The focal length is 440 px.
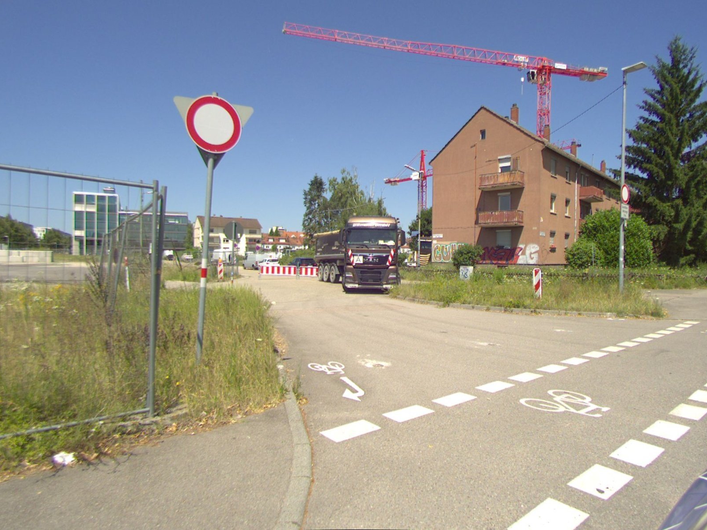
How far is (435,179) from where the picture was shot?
3729 cm

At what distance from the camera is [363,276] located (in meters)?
19.1

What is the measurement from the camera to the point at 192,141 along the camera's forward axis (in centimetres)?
457

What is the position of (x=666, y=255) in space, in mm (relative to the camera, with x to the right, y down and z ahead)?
(24271, -696, 33640)

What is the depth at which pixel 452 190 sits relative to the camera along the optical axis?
3621cm

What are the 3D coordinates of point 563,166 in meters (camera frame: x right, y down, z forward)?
(16.76, -7.53, 34.58)

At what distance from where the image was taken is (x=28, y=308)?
4.84 metres

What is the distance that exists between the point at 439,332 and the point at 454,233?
1100 inches

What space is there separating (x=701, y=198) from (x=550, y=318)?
3092cm

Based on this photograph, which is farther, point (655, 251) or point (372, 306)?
point (655, 251)

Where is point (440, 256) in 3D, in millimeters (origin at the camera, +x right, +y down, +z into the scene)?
(7417, -717, 37057)

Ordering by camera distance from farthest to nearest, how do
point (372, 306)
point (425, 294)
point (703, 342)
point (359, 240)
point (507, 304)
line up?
1. point (359, 240)
2. point (425, 294)
3. point (372, 306)
4. point (507, 304)
5. point (703, 342)

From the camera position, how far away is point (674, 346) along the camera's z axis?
7635mm

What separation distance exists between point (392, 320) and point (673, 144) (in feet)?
108

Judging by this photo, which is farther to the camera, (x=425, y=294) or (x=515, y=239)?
(x=515, y=239)

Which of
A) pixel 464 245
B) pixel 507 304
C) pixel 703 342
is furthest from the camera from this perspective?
pixel 464 245

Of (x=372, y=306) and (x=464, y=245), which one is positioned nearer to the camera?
(x=372, y=306)

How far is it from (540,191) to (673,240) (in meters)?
12.4

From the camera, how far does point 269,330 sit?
9351mm

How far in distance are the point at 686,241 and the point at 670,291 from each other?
18.4 m

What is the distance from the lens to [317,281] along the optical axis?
2784 centimetres

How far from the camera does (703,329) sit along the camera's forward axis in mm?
9642

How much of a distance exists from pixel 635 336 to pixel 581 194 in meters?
33.2
